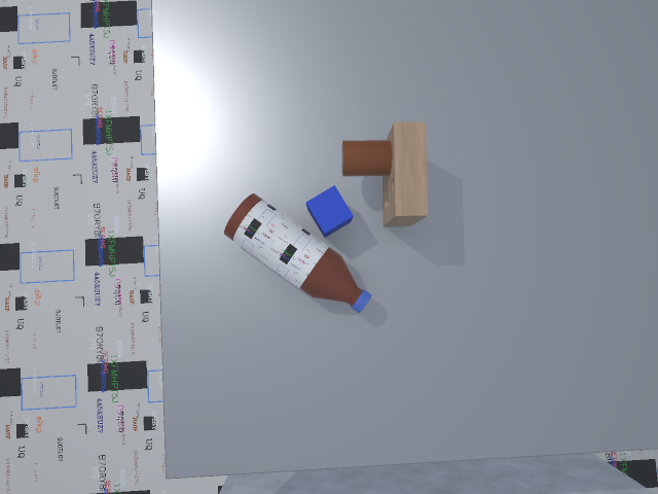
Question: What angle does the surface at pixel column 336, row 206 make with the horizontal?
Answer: 0°

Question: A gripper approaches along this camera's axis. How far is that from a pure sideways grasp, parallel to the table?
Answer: 86°

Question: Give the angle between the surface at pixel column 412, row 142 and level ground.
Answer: 0°

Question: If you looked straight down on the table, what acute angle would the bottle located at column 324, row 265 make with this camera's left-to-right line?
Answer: 36°

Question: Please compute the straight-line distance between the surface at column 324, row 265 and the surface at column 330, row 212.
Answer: 7 centimeters

